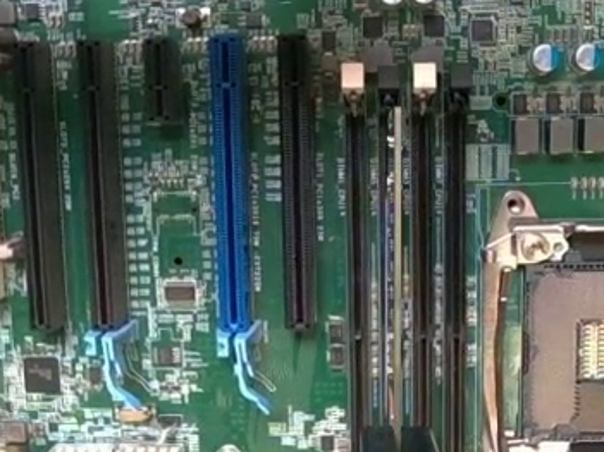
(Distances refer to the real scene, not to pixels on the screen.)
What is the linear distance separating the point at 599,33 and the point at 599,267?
7.2 cm

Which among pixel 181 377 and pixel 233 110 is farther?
pixel 181 377

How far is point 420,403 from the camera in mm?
217

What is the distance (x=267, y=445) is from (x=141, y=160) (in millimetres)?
102

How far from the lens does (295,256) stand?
0.698 ft

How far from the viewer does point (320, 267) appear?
218 millimetres

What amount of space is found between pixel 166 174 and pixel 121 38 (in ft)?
0.147

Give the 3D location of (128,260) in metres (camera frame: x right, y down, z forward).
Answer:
(-0.056, 0.011, 0.223)

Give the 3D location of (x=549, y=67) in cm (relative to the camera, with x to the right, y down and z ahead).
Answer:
(7.3, -4.7, 19.3)

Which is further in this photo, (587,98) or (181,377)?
(181,377)

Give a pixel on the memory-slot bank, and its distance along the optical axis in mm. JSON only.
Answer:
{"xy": [408, 256], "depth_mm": 213}

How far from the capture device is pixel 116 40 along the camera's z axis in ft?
0.701

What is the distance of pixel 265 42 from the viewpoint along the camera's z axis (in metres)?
0.209

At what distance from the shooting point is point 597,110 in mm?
202

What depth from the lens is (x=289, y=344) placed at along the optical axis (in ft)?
0.729

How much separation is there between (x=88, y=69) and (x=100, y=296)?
0.071m

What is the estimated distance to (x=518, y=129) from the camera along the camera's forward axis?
19.9cm
